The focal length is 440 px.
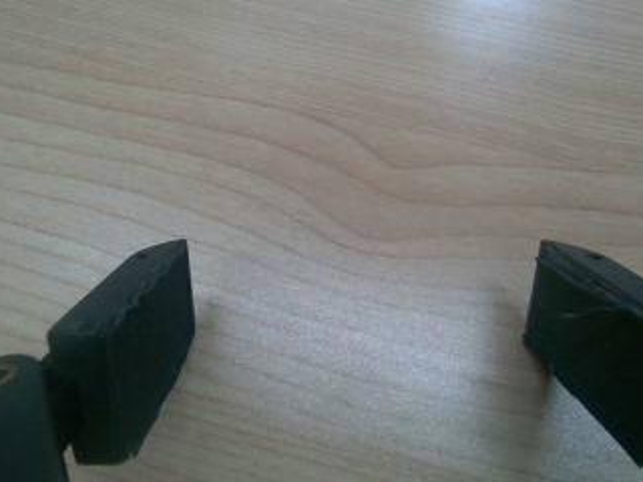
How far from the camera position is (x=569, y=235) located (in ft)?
0.383

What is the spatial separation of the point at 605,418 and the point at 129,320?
0.077m

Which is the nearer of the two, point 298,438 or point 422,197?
point 298,438

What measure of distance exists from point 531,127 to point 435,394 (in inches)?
3.46

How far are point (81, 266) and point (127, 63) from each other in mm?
75

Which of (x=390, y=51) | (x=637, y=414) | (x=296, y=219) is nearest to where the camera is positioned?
(x=637, y=414)

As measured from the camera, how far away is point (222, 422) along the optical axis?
3.74 inches

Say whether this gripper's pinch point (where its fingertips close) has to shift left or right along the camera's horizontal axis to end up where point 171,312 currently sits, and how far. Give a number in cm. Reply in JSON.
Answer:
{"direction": "left", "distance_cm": 3.7}

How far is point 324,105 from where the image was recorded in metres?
0.138

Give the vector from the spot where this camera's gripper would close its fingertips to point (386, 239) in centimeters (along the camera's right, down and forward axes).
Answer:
(0.8, -0.7, 0.3)

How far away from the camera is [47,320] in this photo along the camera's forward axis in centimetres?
10.6

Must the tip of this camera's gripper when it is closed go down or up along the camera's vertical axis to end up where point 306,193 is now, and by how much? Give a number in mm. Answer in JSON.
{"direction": "up", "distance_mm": 20}

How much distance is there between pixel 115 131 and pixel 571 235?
0.135 meters

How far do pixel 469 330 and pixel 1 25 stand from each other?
0.623 ft

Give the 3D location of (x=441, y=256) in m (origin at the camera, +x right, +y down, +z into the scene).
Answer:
(0.031, 0.004, 0.114)

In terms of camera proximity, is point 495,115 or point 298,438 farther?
point 495,115

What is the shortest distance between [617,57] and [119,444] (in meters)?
0.182

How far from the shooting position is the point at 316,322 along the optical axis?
4.15 inches

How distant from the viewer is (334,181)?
0.408 ft

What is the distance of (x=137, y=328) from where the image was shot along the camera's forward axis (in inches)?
2.68

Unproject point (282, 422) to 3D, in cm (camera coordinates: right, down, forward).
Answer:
(-0.8, 4.0, 9.5)

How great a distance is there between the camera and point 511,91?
0.463 feet

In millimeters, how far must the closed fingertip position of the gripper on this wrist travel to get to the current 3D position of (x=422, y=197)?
28

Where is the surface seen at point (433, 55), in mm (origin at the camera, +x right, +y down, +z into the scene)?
(38, -64, 149)

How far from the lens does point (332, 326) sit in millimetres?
105

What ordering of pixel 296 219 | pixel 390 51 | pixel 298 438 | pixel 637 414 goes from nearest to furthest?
pixel 637 414 < pixel 298 438 < pixel 296 219 < pixel 390 51

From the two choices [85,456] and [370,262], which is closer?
[85,456]
